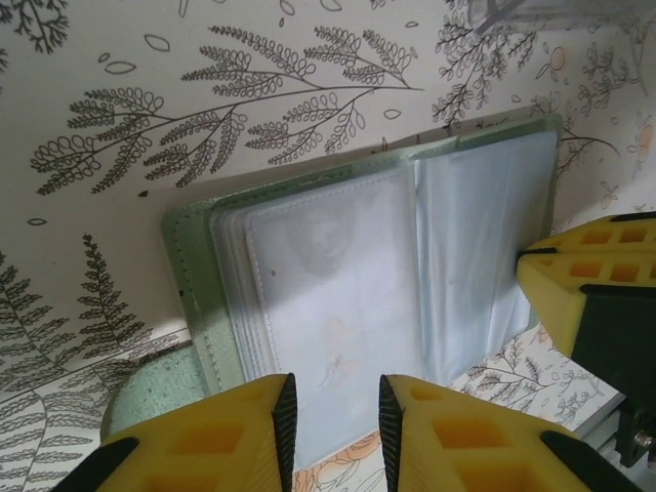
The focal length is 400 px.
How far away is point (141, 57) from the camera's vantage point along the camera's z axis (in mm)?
91

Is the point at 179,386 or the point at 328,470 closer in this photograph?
the point at 179,386

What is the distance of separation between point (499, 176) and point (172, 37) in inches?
4.68

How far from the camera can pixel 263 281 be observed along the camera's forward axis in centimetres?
11.1

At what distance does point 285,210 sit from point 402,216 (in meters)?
0.042

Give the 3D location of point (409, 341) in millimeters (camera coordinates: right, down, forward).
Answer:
(29, 36, 149)

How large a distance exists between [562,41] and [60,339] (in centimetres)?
20.2

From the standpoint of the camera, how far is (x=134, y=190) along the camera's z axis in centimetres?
9.7

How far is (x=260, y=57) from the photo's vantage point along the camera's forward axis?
104mm

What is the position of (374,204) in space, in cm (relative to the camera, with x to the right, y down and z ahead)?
(1.3, -1.3, 12.3)

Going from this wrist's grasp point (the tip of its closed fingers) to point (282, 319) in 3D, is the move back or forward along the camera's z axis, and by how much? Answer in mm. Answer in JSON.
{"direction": "forward", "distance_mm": 24}

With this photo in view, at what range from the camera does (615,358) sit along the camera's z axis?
13.7 centimetres

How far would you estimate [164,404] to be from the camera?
0.115 metres

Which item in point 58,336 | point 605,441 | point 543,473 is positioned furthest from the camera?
point 605,441

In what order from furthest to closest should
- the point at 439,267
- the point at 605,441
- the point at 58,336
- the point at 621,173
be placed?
the point at 605,441 → the point at 621,173 → the point at 439,267 → the point at 58,336

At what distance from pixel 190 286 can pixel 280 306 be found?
2.6cm

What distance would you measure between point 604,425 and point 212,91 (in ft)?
1.162

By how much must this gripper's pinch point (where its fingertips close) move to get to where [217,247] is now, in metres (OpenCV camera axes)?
(-0.032, -0.034, 0.013)

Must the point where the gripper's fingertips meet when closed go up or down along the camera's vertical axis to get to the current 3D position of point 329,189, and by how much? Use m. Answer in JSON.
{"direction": "up", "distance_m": 0.051}

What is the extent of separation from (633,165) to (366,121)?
17.8 cm

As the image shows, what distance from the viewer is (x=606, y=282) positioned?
0.438ft

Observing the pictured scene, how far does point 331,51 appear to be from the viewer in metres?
0.113

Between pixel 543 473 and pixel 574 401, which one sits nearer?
pixel 543 473

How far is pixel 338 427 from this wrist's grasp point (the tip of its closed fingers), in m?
0.056

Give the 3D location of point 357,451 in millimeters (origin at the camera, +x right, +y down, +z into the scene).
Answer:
(11, 85, 165)

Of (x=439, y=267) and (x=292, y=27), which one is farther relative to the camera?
(x=439, y=267)

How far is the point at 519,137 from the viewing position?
0.501 ft
